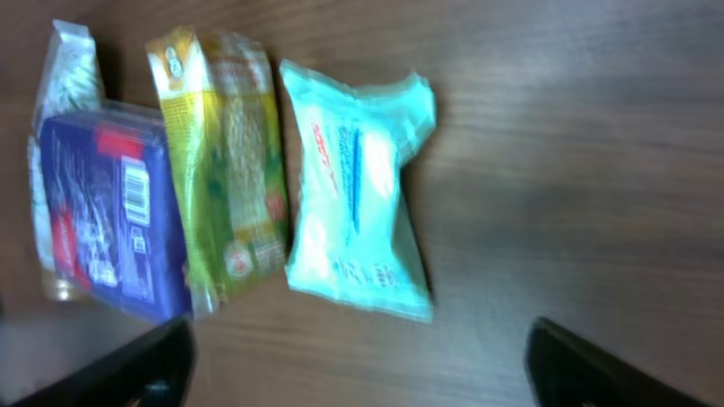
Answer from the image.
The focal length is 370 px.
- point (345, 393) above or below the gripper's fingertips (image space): Below
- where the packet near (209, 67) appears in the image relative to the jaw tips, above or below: Above
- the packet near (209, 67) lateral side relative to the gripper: Left
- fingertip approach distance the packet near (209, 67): 11.7 centimetres
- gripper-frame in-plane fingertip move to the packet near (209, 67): 7.3 centimetres left, 5.7 centimetres up
